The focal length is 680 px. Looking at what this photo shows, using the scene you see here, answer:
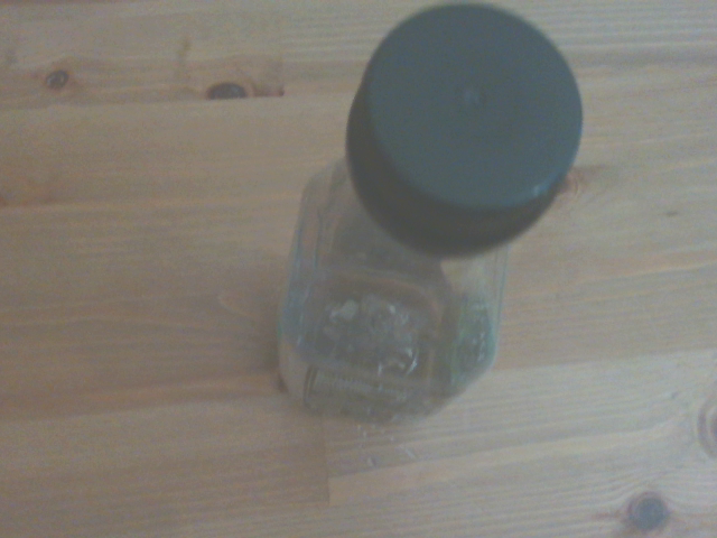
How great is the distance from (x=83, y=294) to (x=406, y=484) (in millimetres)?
163

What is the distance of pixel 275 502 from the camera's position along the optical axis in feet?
0.931

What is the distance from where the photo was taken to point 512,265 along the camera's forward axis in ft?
1.052

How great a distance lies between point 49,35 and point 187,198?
11.0 cm

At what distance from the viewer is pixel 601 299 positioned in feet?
1.045

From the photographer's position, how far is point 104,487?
0.919 ft

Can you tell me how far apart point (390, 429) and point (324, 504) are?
0.042m

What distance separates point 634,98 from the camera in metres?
0.351

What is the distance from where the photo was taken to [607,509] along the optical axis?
0.293 metres

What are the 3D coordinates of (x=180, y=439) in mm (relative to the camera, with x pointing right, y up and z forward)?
(-74, -69, 288)

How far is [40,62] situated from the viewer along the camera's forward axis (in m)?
0.331

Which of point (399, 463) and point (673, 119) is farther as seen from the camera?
point (673, 119)

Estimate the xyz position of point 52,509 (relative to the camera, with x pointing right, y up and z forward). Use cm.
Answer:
(-12.3, -9.4, 27.7)

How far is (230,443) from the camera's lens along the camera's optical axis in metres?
0.289

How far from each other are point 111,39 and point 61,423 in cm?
18.6
